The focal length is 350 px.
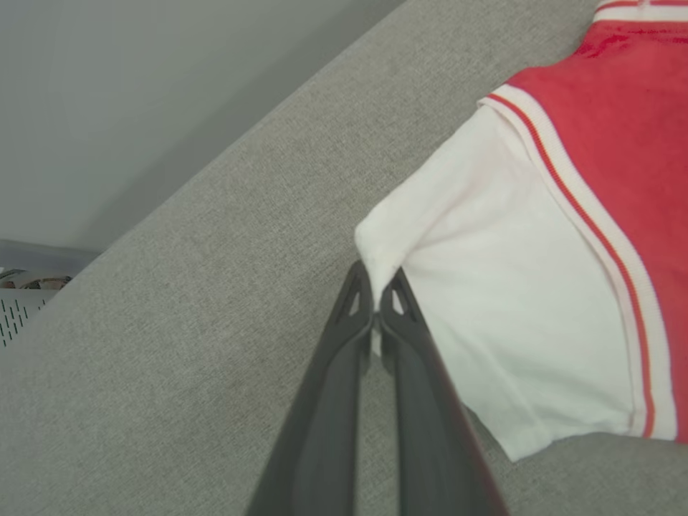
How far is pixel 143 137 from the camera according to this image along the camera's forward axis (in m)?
0.401

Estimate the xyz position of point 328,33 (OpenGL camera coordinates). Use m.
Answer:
(-0.019, 0.269, -0.407)

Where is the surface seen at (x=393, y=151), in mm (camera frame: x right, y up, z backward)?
(26, 57, -185)

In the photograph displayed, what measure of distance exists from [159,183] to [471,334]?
1.537 feet

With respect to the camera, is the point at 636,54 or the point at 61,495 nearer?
the point at 636,54

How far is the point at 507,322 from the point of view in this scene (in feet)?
0.475

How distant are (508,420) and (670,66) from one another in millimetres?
186

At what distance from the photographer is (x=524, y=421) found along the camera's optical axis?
0.471 ft

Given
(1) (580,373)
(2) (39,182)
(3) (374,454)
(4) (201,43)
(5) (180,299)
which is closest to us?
(1) (580,373)

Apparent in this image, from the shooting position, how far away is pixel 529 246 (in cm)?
14.8

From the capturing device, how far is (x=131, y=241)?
0.227 metres

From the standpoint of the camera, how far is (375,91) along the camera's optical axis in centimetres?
20.0

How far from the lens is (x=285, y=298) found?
18.4 cm

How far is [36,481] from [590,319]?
313 mm

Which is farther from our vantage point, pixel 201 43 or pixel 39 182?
pixel 39 182

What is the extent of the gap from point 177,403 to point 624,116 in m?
0.265

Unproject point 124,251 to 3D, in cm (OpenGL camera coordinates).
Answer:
(-14.0, 0.5, -22.8)

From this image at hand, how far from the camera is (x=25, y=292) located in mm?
564

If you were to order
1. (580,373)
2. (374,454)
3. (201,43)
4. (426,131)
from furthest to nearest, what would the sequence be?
1. (201,43)
2. (426,131)
3. (374,454)
4. (580,373)

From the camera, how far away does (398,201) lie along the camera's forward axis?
144 mm

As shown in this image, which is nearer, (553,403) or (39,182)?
(553,403)

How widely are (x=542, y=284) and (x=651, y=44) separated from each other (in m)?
0.136

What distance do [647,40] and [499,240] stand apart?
13.0 centimetres
